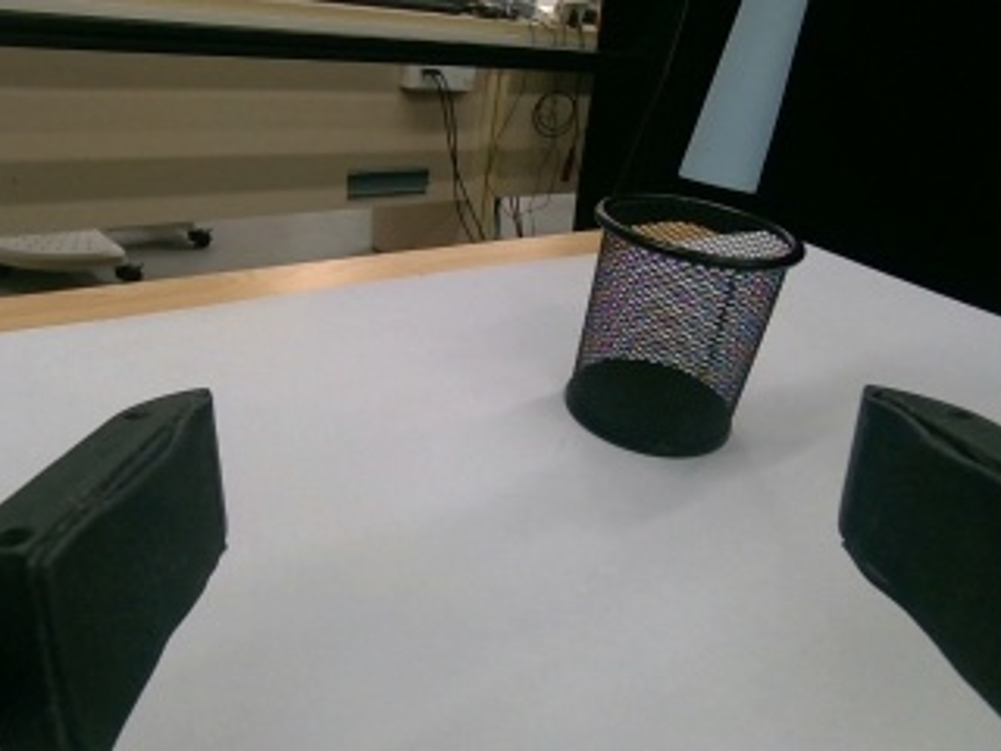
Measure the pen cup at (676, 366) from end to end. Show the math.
Actual size ~ 12.6 cm
Edge pixels: (662, 455), (704, 202)
Apparent size = sqrt((704 - 662)**2 + (455 - 202)**2) = 256 px
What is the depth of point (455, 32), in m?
1.41
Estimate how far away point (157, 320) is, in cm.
37.8
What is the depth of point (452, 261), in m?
0.56
